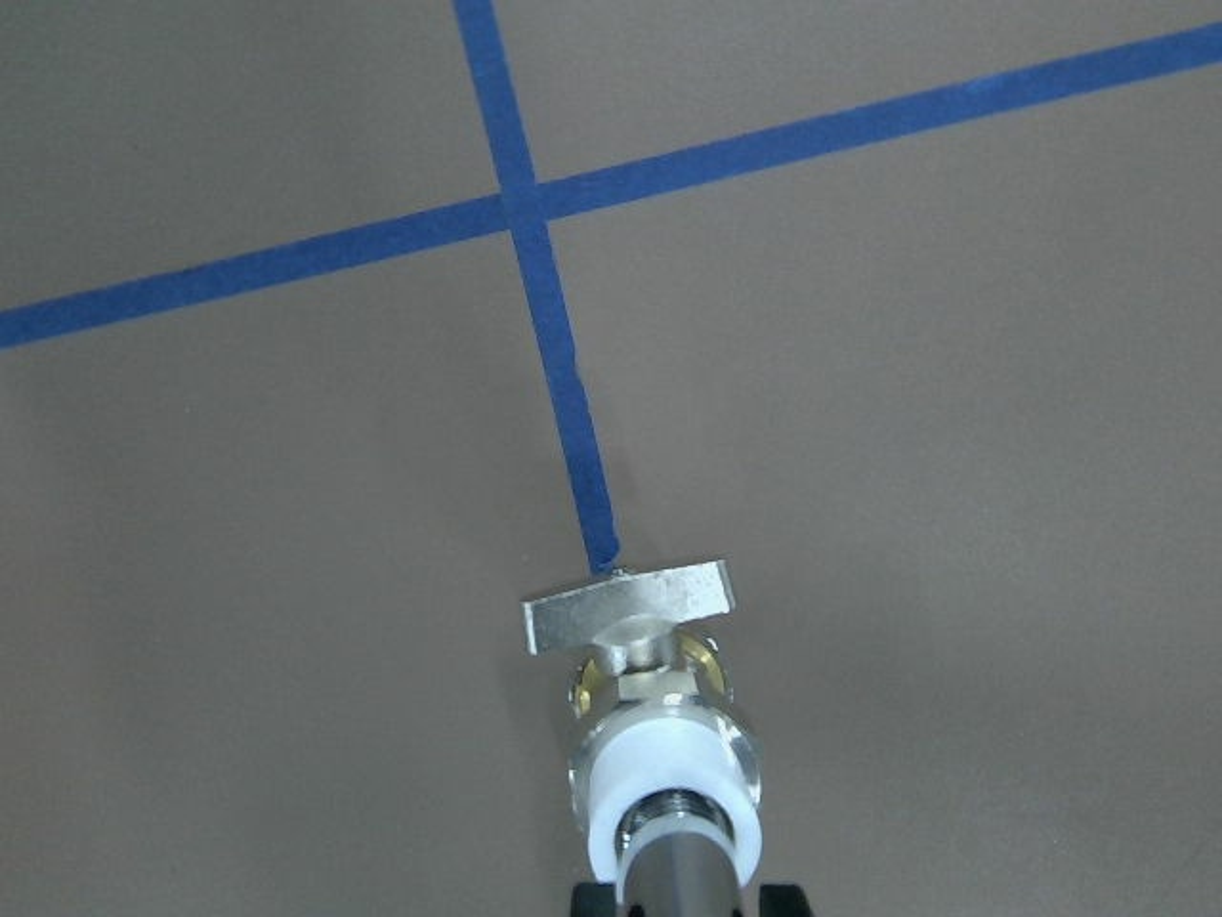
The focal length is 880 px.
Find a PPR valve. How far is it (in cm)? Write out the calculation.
Position in the image: (659, 734)
Opposite edges: (567, 763), (748, 732)
Size in pixels = sqrt((748 - 567)^2 + (763 - 732)^2) = 184 px
Physical size ≈ 4.1 cm
Distance = focal length * physical size / size in pixels = 880 * 4.1 / 184 = 19.6 cm
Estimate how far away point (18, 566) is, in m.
0.26
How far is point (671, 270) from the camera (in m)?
0.24
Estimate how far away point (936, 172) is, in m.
0.23
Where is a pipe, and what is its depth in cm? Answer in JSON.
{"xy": [673, 866], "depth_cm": 15.7}
